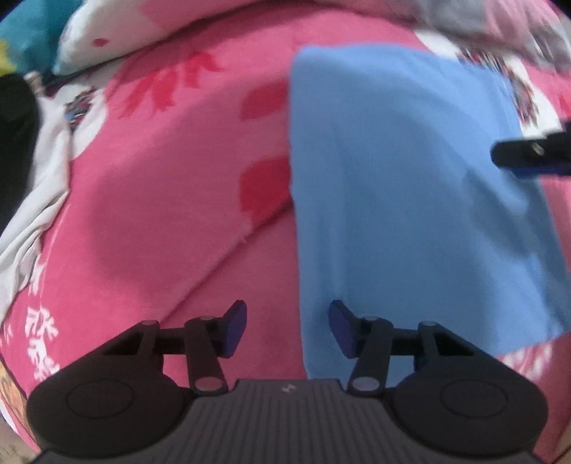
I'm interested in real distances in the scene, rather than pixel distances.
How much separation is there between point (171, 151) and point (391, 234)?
7.65 inches

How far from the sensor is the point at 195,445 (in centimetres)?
3.9

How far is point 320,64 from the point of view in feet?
0.671

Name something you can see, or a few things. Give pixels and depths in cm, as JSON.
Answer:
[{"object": "light blue garment", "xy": [410, 200], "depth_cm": 17.9}, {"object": "pink flowered bedspread", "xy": [171, 185], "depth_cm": 20.0}]

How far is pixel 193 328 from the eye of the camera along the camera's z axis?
0.298ft

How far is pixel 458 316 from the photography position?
0.156 metres

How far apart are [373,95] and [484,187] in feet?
0.406

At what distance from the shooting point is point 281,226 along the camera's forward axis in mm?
197

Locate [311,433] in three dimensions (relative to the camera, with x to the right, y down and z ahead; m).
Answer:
(0.005, 0.039, 0.044)

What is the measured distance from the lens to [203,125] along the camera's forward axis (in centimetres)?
21.2

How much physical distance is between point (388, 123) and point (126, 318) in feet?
0.868

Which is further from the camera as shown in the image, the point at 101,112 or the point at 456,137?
the point at 101,112

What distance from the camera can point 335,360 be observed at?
150mm

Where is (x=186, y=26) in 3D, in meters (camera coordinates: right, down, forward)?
(-0.134, -0.289, 0.244)

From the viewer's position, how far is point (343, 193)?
0.185 m

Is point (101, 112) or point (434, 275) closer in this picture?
point (434, 275)

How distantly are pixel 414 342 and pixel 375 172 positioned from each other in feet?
0.449
